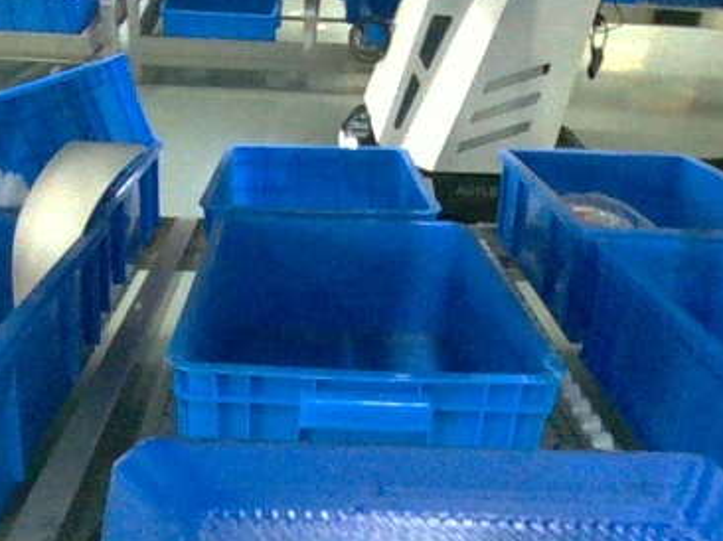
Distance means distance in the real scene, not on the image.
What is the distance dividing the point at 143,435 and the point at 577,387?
519mm

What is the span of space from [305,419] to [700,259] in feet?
2.051

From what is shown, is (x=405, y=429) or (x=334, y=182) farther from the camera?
(x=334, y=182)

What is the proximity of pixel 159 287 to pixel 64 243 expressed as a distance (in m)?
0.263

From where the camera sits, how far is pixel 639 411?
86.7 cm

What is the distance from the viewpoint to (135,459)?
9.2cm

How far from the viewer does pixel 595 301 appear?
1.002 metres

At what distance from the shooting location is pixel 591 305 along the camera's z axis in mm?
1016

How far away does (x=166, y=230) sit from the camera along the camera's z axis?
1.405 meters

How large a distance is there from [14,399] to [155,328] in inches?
14.81

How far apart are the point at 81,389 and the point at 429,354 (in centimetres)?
42.5

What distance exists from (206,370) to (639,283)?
491mm

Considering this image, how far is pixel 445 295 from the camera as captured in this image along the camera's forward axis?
104.4cm

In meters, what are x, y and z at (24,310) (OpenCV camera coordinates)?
(-0.297, 0.036, 0.683)

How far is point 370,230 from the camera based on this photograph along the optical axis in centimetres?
101.2

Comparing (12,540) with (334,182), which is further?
(334,182)

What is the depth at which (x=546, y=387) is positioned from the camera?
63.6cm

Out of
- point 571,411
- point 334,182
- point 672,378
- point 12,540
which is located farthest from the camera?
point 334,182

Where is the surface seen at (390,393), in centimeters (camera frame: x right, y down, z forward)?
(2.1, 9.7, 62.6)

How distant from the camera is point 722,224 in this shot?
1.326 m

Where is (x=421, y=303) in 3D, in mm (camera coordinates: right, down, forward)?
(76, 44, 1049)

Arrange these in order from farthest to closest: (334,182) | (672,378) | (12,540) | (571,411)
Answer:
1. (334,182)
2. (571,411)
3. (672,378)
4. (12,540)

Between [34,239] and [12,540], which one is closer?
[12,540]
